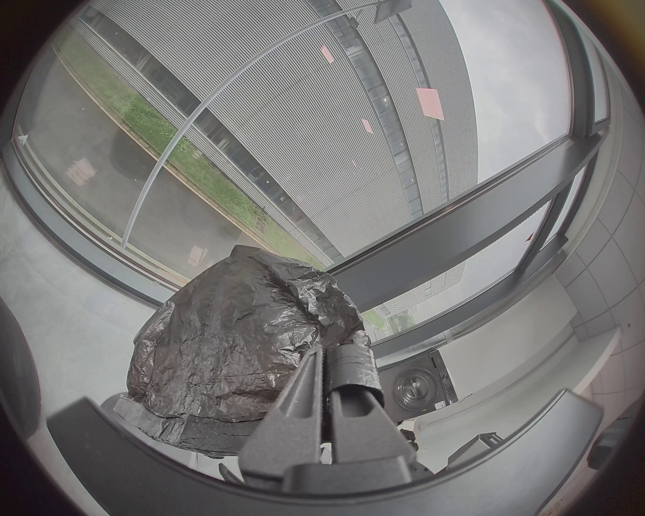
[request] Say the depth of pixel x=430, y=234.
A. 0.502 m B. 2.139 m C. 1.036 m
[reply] A.
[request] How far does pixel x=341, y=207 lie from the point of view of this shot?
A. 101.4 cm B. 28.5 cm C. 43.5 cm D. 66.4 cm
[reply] C.
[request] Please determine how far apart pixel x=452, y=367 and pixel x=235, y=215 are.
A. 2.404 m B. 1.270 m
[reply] A.
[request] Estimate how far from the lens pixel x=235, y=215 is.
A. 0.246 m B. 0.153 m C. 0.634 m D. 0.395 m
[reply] D.
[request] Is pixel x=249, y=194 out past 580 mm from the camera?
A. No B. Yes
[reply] A.
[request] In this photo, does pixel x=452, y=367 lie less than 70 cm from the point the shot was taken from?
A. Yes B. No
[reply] B.
